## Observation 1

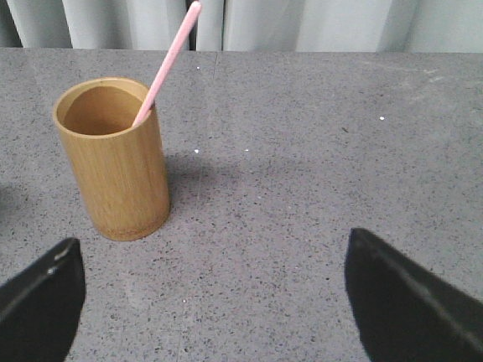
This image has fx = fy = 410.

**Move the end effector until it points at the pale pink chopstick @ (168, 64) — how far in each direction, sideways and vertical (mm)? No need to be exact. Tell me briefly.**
35mm to the left and 26mm up, roughly.

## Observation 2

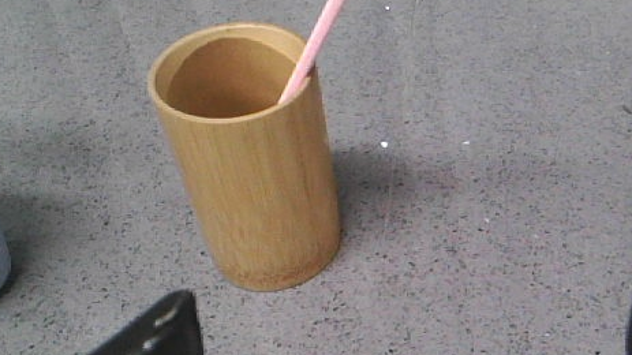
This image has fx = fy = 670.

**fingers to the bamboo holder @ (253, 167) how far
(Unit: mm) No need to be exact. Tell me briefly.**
Around 212mm, I'd say.

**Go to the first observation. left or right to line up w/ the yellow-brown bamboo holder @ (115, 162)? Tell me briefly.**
Left, no doubt.

